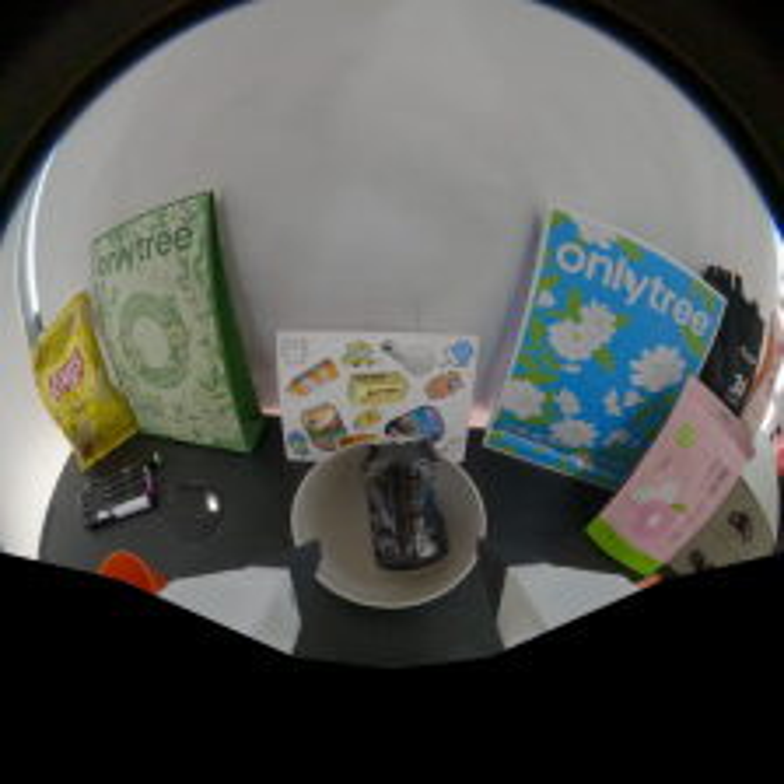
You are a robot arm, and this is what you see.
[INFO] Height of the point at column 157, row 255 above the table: 242 millimetres
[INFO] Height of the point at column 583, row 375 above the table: 142 millimetres
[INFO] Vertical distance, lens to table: 283 millimetres
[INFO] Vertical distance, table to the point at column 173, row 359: 128 millimetres
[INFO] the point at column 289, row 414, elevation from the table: 56 millimetres
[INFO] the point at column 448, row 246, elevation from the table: 226 millimetres
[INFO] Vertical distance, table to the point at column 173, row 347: 143 millimetres
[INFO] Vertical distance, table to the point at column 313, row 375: 98 millimetres
